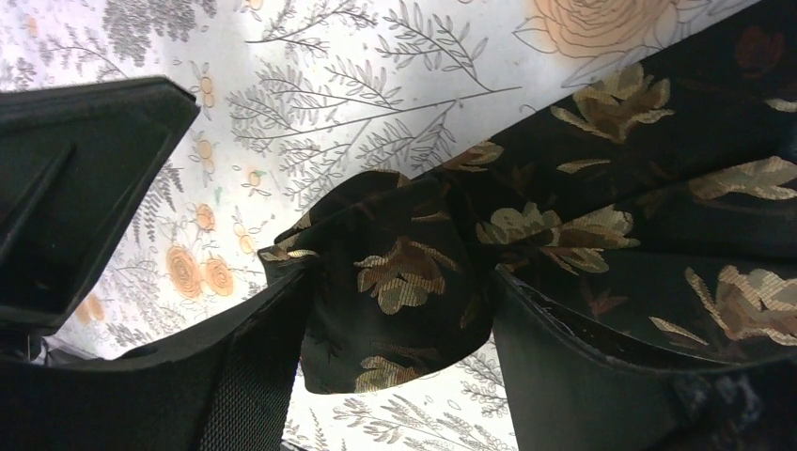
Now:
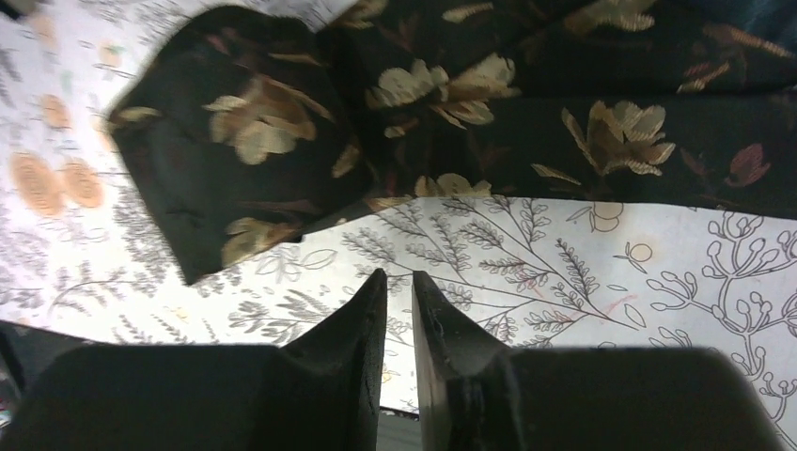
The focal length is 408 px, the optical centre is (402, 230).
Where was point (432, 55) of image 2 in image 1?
[545, 200]
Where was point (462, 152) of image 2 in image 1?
[575, 297]
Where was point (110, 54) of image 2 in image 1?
[253, 176]
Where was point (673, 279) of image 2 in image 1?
out of view
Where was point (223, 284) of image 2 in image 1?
hidden
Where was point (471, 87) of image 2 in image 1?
[585, 234]
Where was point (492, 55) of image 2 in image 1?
[609, 207]
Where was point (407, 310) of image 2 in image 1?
[509, 433]
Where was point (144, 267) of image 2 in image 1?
hidden
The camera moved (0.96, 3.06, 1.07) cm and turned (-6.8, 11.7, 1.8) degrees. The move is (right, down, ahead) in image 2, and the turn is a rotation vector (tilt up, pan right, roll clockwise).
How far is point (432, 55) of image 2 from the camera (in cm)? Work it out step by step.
Same point in image 1: (545, 200)
Lens distortion: small
Corrected for the turn = (545, 200) rotated by (6.8, -11.7, -1.8) degrees = (456, 150)
Disparity in y = 150 − 55 = 95 px
Pixels from centre = 150 − 230 = -80 px
Depth = (focal length × move down − pixels from centre × move ahead) ÷ disparity = (408 × 3.06 − (-80) × 1.07) ÷ 95 = (1248.48 − (-85.6)) ÷ 95 = 1334.08 ÷ 95 = 14.0 cm
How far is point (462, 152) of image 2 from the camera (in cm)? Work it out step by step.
Same point in image 1: (575, 297)
Lens distortion: small
Corrected for the turn = (575, 297) rotated by (6.8, -11.7, -1.8) degrees = (483, 241)
Disparity in y = 241 − 152 = 89 px
Pixels from centre = 241 − 230 = 11 px
Depth = (focal length × move down − pixels from centre × move ahead) ÷ disparity = (408 × 3.06 − 11 × 1.07) ÷ 89 = (1248.48 − 11.77) ÷ 89 = 1236.71 ÷ 89 = 13.9 cm
